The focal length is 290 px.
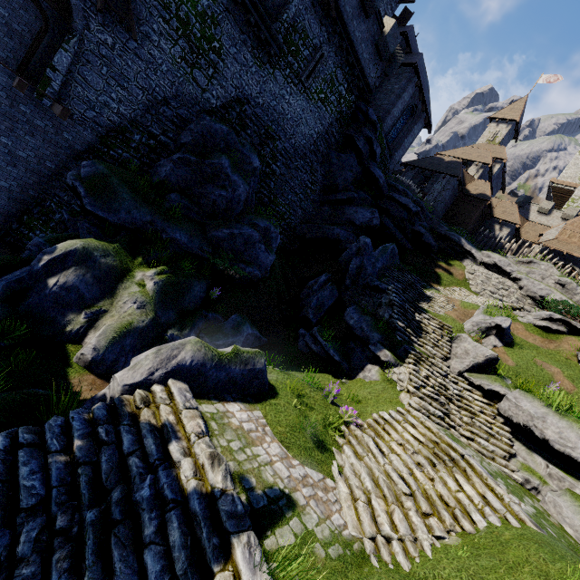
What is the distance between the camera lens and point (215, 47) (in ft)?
48.2

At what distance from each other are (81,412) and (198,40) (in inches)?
667

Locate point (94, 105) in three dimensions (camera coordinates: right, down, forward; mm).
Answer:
(-8734, -8247, 12969)

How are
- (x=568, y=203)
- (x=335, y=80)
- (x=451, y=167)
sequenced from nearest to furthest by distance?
(x=335, y=80) → (x=451, y=167) → (x=568, y=203)

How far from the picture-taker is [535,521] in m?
6.16

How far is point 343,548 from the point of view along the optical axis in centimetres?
506

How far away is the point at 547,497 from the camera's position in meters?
7.88

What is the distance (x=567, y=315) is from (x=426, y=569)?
18.6 meters

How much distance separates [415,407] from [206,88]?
1784 cm

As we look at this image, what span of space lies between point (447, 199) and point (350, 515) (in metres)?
34.3

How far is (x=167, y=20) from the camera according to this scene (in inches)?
515

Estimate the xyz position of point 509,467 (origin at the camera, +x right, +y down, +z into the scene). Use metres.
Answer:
(6.90, 5.56, 9.10)

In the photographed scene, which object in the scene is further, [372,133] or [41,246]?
[372,133]

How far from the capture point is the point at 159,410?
5555mm

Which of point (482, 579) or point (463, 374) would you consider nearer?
point (482, 579)

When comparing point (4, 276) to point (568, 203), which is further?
point (568, 203)

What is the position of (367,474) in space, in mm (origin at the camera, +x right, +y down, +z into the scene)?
(1857, 4419, 6949)

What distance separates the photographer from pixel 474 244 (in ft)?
90.5

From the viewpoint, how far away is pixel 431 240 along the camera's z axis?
25656mm

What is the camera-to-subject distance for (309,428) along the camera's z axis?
7691 mm

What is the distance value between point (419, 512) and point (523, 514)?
2.12m

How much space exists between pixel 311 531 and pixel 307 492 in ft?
2.62

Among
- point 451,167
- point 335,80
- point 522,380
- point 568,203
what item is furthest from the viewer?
point 568,203
